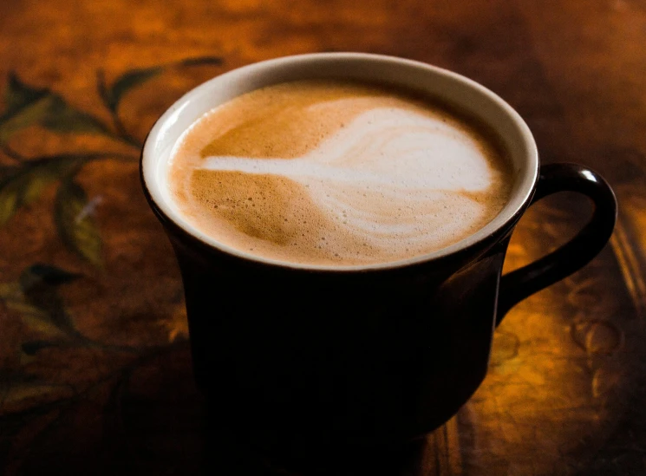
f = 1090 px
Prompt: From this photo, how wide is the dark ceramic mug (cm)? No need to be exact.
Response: 9 centimeters

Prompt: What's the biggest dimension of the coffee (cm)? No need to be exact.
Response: 8 centimeters

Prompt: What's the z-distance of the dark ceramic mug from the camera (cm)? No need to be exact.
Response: 22 centimeters

